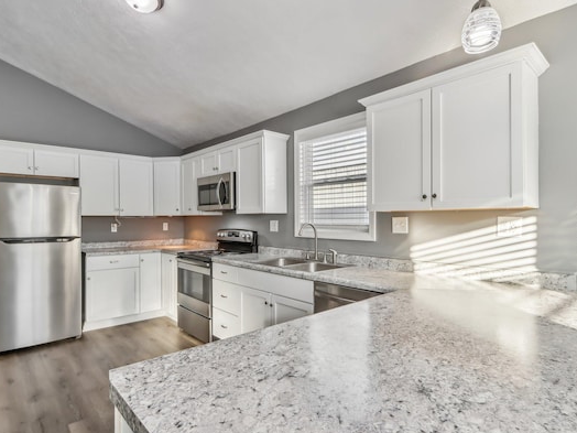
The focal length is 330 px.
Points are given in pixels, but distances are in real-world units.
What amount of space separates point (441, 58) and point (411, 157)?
775 mm

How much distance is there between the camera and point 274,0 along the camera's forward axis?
2137 millimetres

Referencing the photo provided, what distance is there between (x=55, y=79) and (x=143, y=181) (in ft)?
4.96

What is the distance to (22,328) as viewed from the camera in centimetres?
307

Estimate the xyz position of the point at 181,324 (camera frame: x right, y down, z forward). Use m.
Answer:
(-1.20, 1.20, 3.63)

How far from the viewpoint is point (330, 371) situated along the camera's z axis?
0.81m

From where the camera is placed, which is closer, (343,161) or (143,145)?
(343,161)

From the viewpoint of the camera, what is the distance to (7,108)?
3586 mm

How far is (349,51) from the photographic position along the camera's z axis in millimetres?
2456

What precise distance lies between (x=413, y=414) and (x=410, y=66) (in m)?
2.45

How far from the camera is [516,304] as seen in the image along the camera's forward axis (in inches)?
60.7

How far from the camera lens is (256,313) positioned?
9.04ft

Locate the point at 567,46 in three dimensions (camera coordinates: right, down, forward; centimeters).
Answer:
(150, -92, 190)

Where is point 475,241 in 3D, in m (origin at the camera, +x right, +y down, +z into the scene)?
(1.17, 0.16, 2.19)

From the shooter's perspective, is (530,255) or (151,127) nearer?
(530,255)

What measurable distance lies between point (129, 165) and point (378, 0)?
3.42 metres

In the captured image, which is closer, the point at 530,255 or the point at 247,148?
the point at 530,255

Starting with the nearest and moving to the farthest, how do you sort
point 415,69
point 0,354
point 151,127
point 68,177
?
point 415,69, point 0,354, point 68,177, point 151,127

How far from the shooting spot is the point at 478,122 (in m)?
1.87

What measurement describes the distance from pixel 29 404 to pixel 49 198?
190 centimetres

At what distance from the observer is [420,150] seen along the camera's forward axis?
2.10 metres

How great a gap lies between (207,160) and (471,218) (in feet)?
9.24

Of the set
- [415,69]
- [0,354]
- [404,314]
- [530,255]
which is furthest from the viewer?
[0,354]
